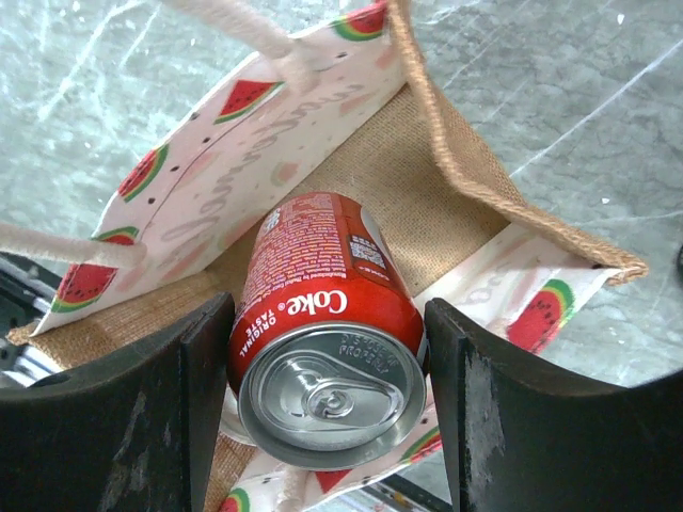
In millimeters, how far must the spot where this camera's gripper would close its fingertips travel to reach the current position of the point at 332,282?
34

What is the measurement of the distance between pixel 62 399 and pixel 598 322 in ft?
1.00

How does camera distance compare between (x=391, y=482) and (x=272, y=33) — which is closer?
(x=272, y=33)

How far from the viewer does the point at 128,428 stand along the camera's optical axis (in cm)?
7.2

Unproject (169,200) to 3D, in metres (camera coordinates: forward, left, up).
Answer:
(0.191, 0.082, 0.024)

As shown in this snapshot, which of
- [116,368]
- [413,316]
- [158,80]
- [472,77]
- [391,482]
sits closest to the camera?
[116,368]

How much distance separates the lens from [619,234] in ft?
0.88

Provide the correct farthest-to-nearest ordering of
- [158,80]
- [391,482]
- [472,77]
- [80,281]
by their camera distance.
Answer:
1. [391,482]
2. [158,80]
3. [472,77]
4. [80,281]

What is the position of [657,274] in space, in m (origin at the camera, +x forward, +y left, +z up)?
(0.267, -0.199, -0.014)

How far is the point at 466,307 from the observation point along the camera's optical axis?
21.4cm

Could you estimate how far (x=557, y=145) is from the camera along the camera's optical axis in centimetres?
26.6

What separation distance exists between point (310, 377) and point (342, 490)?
0.09 meters

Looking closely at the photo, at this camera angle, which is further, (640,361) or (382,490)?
(382,490)

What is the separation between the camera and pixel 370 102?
25.1 cm

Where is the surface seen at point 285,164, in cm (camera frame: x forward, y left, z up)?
(26.1, 4.0, 5.5)

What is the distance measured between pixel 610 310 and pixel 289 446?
0.811 feet

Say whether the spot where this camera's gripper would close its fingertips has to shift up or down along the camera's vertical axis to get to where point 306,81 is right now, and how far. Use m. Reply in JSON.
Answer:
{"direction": "up", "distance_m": 0.081}

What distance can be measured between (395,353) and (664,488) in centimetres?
7.5

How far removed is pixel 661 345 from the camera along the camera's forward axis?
274 mm

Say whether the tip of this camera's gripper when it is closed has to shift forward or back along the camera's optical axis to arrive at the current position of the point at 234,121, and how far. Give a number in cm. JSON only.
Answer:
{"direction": "forward", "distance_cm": 2.4}

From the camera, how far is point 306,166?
0.28m

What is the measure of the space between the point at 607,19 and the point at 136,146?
335 millimetres

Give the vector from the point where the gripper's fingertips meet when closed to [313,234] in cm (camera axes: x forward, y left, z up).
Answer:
(-0.8, 0.9, 2.3)

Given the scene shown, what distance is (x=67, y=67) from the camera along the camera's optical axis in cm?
32.4

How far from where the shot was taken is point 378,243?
15.2 cm

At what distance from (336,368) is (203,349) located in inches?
1.39

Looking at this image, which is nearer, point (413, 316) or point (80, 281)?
point (413, 316)
